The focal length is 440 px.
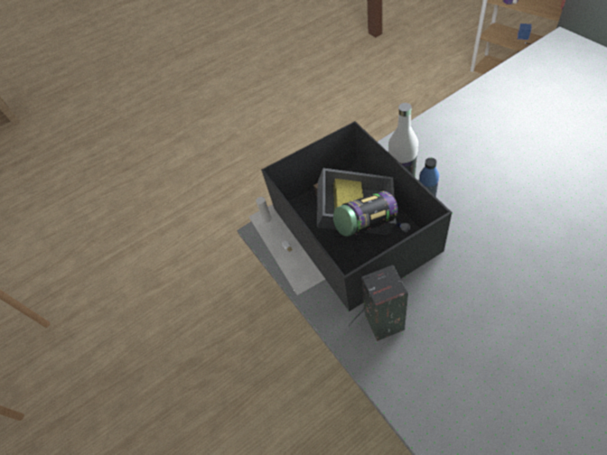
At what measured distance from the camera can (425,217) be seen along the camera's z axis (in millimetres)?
1126

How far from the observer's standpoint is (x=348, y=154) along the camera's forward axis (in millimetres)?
1308

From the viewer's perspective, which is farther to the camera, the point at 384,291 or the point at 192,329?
the point at 192,329

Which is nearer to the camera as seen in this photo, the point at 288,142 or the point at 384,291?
the point at 384,291

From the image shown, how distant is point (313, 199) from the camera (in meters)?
1.306

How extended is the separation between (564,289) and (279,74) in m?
2.227

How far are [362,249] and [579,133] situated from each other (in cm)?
77.6

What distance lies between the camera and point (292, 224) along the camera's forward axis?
117.3 cm

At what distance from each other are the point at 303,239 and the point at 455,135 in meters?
0.625

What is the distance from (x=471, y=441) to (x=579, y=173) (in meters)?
0.813

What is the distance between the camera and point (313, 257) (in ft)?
3.735

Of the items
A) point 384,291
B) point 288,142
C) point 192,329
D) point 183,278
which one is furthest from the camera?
point 288,142

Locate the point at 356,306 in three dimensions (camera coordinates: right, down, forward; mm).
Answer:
(131, 195, 1085)

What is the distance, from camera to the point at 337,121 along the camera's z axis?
8.103ft

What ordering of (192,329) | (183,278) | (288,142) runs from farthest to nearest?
(288,142), (183,278), (192,329)

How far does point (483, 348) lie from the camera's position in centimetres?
98.3

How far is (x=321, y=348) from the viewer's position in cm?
172.8

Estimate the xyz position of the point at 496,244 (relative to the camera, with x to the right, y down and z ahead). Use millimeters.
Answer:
(504, 44, 1131)

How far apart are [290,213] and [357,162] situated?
13.76 inches

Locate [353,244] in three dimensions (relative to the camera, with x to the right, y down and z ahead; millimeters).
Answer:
(136, 45, 1194)

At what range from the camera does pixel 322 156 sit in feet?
4.116

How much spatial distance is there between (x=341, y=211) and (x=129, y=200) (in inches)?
65.98
